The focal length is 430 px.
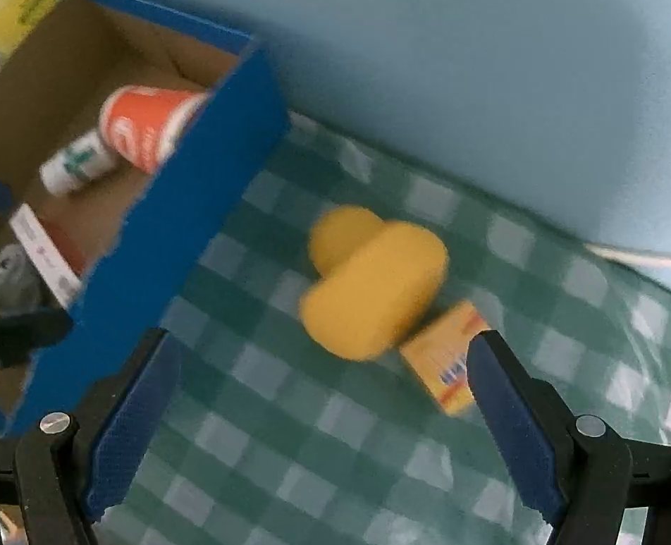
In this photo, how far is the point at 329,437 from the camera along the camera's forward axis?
0.309m

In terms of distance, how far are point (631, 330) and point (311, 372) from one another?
0.292 metres

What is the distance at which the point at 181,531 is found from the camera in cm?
27.2

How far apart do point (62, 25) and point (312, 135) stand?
276 millimetres

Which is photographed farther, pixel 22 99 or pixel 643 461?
pixel 22 99

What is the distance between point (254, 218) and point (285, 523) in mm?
248

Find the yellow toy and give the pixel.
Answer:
(376,284)

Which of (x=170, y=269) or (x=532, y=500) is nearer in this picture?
(x=532, y=500)

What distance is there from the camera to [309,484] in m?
0.295

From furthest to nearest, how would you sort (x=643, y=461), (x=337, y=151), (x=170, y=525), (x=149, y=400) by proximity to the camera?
(x=337, y=151), (x=170, y=525), (x=149, y=400), (x=643, y=461)

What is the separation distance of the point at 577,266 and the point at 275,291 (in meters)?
0.266

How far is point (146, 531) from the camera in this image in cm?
26.8

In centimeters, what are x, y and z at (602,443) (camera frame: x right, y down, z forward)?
(5.1, 3.4, 6.7)

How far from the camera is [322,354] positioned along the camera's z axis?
1.080ft

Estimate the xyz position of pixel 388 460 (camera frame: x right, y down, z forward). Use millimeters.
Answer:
(39, 143, 306)

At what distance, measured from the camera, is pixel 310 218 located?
0.362 meters

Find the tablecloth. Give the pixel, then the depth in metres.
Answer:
(311, 443), 0.306 metres

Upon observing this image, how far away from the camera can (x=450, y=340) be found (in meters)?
0.277

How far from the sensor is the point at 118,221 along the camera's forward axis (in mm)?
346
